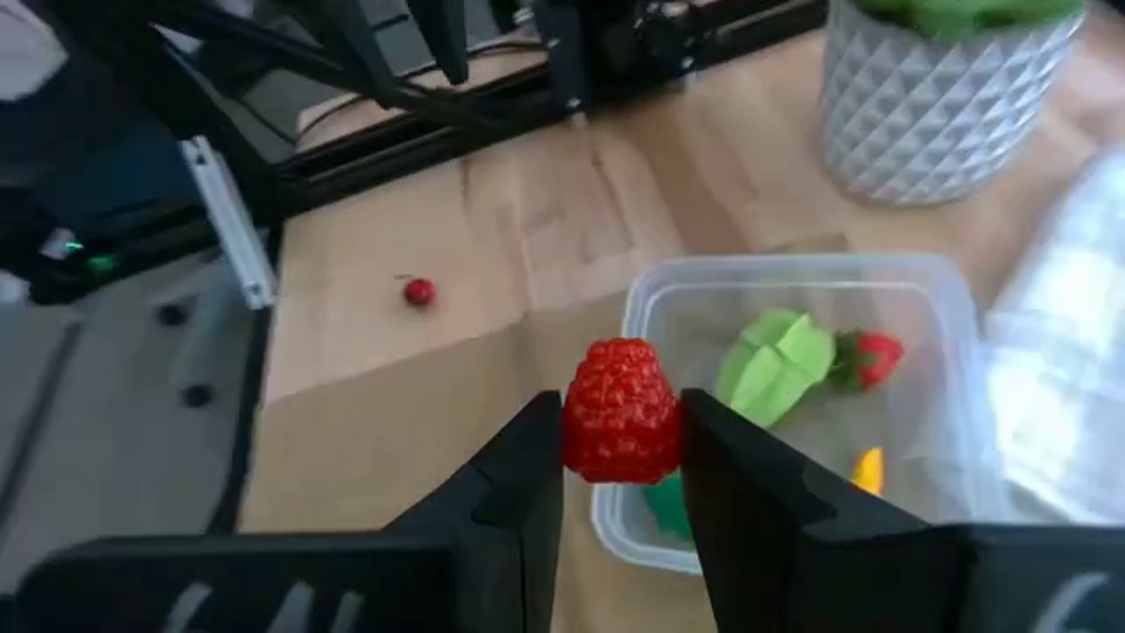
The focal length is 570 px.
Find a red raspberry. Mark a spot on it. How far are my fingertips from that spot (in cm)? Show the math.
Where the fingertips would meet: at (629, 415), depth: about 10.9 cm
Red raspberry: at (619, 414), depth: about 9.7 cm
Forward = object depth - fingertip depth = 9.7 - 10.9 = -1.2 cm
Right of the fingertips: about -0.3 cm
Down from the fingertips: about -0.2 cm
Distance = sqrt(forward^2 + right^2 + down^2) = sqrt((-1.2)^2 + (-0.3)^2 + (-0.2)^2) = 1.3 cm
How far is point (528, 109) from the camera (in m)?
0.539
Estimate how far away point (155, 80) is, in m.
0.440
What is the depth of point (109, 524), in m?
1.496
